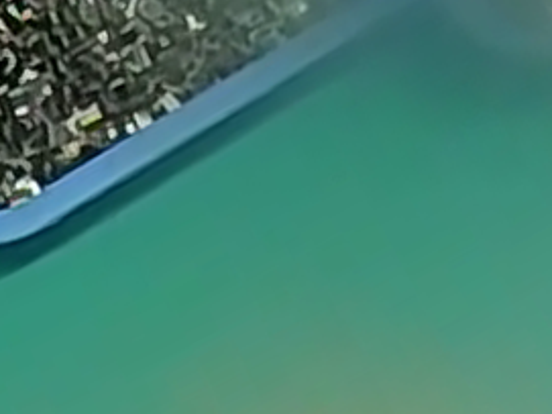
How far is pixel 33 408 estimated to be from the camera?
0.31 m

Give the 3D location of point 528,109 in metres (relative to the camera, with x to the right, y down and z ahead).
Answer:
(0.064, -0.026, 0.376)

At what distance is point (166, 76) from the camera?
1.121 feet

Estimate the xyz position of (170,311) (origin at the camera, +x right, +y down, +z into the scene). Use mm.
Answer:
(-25, 24, 328)

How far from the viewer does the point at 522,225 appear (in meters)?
0.36

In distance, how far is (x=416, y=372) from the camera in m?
0.34

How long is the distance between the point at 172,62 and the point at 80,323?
0.07m

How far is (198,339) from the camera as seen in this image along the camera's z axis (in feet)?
1.07

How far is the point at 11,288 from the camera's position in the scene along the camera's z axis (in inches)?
12.82

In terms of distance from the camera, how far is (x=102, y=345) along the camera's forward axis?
0.32 meters

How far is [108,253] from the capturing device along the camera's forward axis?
33.0cm

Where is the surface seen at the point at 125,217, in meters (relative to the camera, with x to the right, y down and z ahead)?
(-0.035, 0.003, 0.333)

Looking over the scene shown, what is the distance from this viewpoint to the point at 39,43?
33.3 cm
